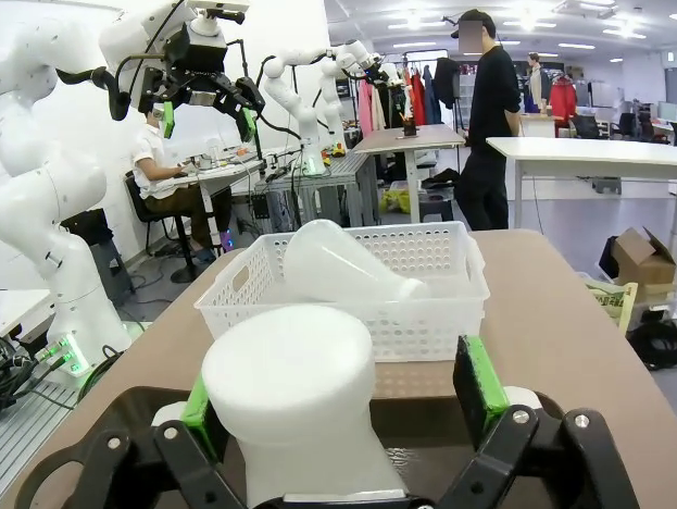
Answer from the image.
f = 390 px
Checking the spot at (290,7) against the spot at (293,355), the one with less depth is the spot at (293,355).
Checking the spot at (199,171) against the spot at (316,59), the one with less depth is the spot at (316,59).
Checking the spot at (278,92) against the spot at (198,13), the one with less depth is the spot at (198,13).
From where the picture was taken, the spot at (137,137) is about 9 feet away.
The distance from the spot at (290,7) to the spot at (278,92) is 6 feet.
